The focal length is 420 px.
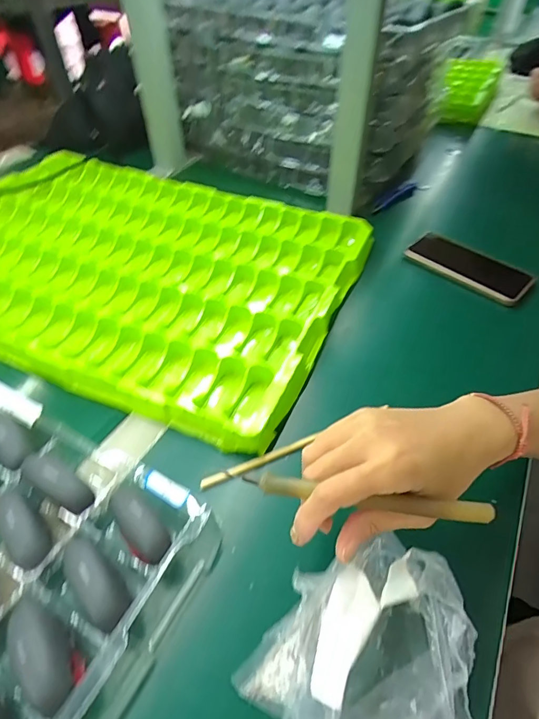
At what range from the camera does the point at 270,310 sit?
46.5 centimetres

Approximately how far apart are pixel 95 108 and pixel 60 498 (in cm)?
73.4

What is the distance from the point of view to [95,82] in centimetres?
73.9

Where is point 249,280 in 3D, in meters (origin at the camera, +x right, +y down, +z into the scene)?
(-0.026, -0.102, 0.530)

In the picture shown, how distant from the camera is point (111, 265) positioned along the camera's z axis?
526 mm

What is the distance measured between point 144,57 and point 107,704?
78.2cm

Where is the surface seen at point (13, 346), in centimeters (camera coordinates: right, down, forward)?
(-26.7, -1.4, 43.8)

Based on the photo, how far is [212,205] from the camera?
2.159 ft

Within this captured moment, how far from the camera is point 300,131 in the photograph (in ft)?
2.184

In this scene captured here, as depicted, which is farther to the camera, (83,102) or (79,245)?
(83,102)

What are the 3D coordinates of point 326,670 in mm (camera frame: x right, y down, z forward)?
(30, 166, 226)

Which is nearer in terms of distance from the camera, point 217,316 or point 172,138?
point 217,316

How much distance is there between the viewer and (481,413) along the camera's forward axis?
288mm

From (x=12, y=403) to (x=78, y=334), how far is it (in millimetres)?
111

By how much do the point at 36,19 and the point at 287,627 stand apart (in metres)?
2.655

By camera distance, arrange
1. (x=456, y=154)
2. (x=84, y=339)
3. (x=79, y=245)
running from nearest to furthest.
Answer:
1. (x=84, y=339)
2. (x=79, y=245)
3. (x=456, y=154)

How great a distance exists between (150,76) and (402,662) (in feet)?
2.631

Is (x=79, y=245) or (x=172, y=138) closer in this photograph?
(x=79, y=245)

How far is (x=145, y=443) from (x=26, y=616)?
0.157m

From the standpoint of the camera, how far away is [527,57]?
3.727ft

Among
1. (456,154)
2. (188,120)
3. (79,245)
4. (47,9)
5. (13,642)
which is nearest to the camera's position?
(13,642)

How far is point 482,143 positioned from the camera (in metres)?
0.866

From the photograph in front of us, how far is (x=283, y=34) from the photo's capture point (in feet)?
1.888
